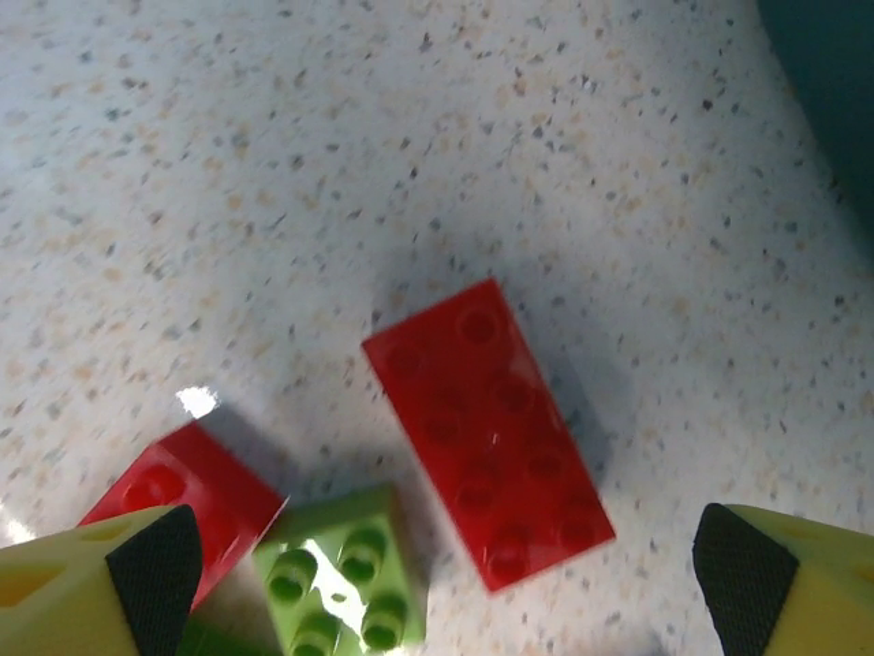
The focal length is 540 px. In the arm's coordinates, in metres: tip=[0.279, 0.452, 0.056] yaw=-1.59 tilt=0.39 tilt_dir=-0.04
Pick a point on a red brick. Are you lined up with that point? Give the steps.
Red brick: at (488, 432)
Going straight down, the gripper lands at: (445, 488)
Gap right in the picture ≈ 0.009 m
Gap up in the picture ≈ 0.012 m
Picture right, in the arm's axes = (cos(yaw), sin(yaw)) = (cos(-1.59), sin(-1.59)) = (-0.019, -1.000)
Picture up, in the arm's axes = (-sin(yaw), cos(yaw)) = (1.000, -0.019)
Move = gap right × picture right + gap up × picture up = 0.009 × (-0.019, -1.000) + 0.012 × (1.000, -0.019) = (0.012, -0.009) m
Target = tip + move = (0.279, 0.452) + (0.012, -0.009) = (0.291, 0.443) m
Distance to move = √(0.012² + (-0.009)²) = 0.015 m
Lined up (within 0.02 m)? 0.015 < 0.02, so yes
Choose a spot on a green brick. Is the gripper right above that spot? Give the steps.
Green brick: at (335, 576)
Going straight down, the gripper lands at: (445, 488)
Gap right in the picture ≈ -0.025 m
Gap up in the picture ≈ -0.019 m
Picture right, in the arm's axes = (cos(yaw), sin(yaw)) = (cos(-1.59), sin(-1.59)) = (-0.019, -1.000)
Picture up, in the arm's axes = (-sin(yaw), cos(yaw)) = (1.000, -0.019)
Move = gap right × picture right + gap up × picture up = -0.025 × (-0.019, -1.000) + (-0.019) × (1.000, -0.019) = (-0.019, 0.025) m
Target = tip + move = (0.279, 0.452) + (-0.019, 0.025) = (0.260, 0.477) m
Distance to move = √((-0.019)² + 0.025²) = 0.031 m
Lined up (within 0.02 m)? 0.031 ≥ 0.02, so no
